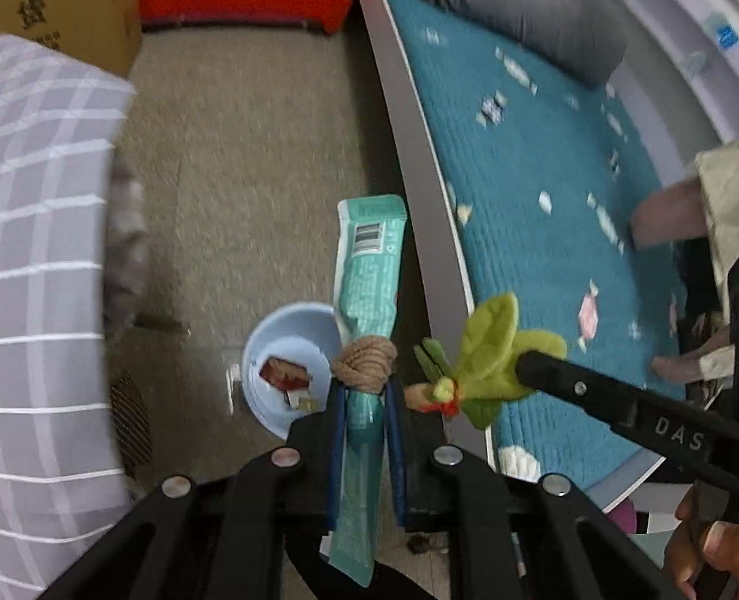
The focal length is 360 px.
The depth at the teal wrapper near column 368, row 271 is fourteen centimetres.
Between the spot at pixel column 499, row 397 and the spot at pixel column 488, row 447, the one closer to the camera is the spot at pixel column 499, row 397.
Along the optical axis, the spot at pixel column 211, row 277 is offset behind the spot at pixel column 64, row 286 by seventy centimetres.
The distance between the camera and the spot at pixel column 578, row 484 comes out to fifty-two centimetres.
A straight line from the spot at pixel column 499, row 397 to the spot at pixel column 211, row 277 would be eighty centimetres long.
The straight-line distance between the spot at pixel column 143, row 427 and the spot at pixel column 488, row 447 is fifty-eight centimetres.
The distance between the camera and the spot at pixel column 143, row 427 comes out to forty-eight centimetres.
